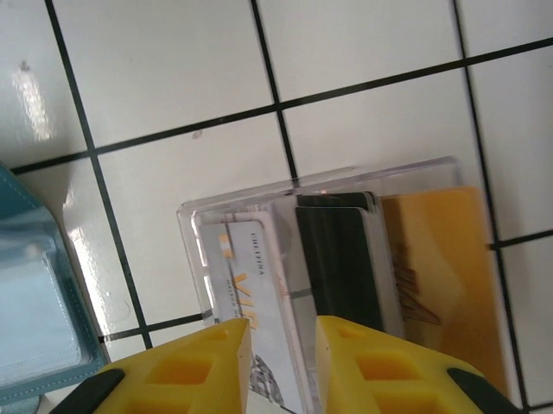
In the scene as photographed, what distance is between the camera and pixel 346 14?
0.564ft

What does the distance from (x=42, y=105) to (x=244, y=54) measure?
0.107 m

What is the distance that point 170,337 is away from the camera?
18.8 cm

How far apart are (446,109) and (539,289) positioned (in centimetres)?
11.3

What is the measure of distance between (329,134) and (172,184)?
8.7cm

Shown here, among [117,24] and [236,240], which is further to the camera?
[117,24]

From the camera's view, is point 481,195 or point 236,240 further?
point 481,195

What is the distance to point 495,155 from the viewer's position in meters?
0.180

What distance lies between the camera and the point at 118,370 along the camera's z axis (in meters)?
0.064

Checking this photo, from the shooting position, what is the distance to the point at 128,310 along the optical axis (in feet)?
0.611

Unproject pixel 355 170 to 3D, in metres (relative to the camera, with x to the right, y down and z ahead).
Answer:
(0.042, -0.021, 0.180)

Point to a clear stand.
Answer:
[320,185]

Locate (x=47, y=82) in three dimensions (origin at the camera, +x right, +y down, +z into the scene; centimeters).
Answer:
(-11.7, -6.6, 17.3)

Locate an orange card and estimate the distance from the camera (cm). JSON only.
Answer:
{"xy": [440, 267], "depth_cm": 12.4}

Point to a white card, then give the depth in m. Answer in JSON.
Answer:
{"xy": [245, 276], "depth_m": 0.149}

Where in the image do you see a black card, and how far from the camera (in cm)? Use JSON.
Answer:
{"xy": [341, 259], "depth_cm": 13.0}

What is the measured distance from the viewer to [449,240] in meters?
0.120

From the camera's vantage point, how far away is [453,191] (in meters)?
0.116

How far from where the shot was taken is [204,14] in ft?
0.561

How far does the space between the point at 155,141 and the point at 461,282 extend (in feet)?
0.504
